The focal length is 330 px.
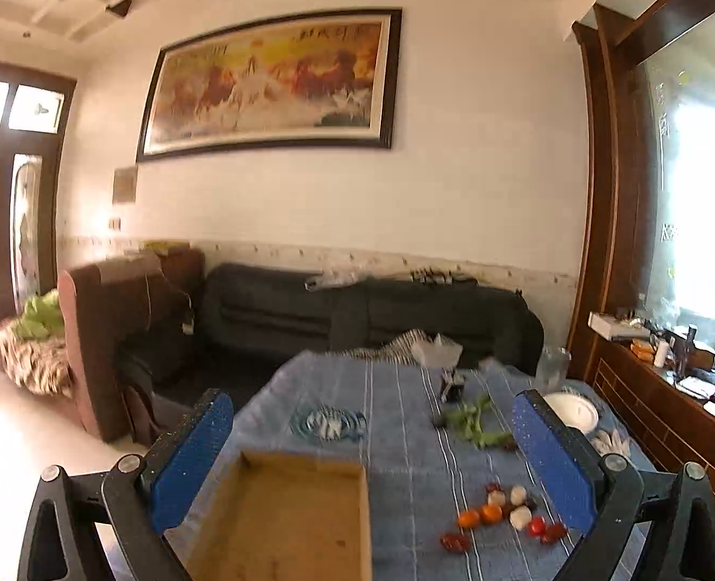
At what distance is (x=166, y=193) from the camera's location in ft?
6.497

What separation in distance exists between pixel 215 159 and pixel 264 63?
0.708m

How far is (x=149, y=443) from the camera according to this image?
1.294m

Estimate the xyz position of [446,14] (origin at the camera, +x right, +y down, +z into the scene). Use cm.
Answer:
(52.0, -169.9, 144.7)

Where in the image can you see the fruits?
[490,513]

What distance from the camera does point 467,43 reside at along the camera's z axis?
146.9cm

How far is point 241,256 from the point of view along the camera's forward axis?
1940 millimetres

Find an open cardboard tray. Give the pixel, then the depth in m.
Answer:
(288,534), 0.347 m

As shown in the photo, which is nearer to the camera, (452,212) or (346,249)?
(452,212)

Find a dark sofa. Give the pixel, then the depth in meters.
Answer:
(368,311), 1.598 meters

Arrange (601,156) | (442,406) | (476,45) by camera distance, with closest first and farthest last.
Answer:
(442,406)
(601,156)
(476,45)

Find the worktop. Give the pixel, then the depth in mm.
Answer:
(406,449), 570 mm

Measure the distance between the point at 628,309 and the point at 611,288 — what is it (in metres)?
0.130

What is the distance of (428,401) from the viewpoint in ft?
2.443

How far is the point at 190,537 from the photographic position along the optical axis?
0.993 feet

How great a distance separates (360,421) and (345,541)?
0.314 meters

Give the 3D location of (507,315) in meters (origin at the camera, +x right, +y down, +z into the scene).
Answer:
(0.739, 0.124, 1.513)

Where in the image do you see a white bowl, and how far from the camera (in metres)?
(573, 410), 0.602 metres

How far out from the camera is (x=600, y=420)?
0.598 meters

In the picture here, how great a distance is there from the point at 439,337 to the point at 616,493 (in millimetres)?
1321

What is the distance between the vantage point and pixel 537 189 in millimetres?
1576

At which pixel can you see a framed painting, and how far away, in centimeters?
(272, 83), 170.2 centimeters

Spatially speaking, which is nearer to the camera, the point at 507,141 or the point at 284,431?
the point at 284,431
